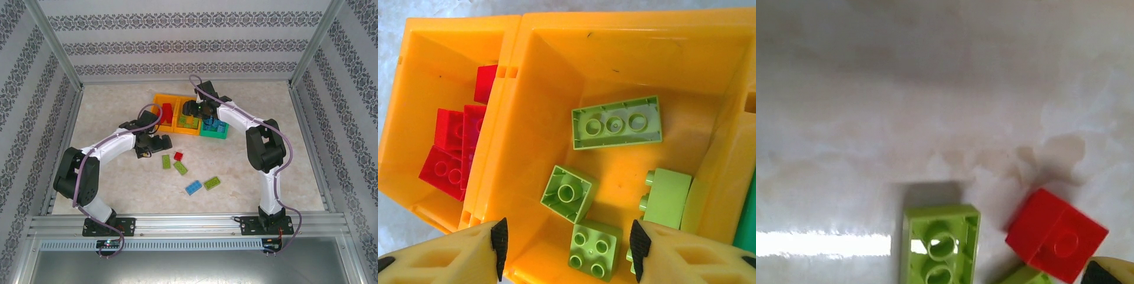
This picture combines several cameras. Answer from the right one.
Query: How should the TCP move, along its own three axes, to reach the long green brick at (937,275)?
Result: 0.012 m right, 0.049 m down and 0.045 m forward
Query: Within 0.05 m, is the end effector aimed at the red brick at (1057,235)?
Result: nope
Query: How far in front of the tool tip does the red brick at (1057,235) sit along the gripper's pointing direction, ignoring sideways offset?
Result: about 0.051 m
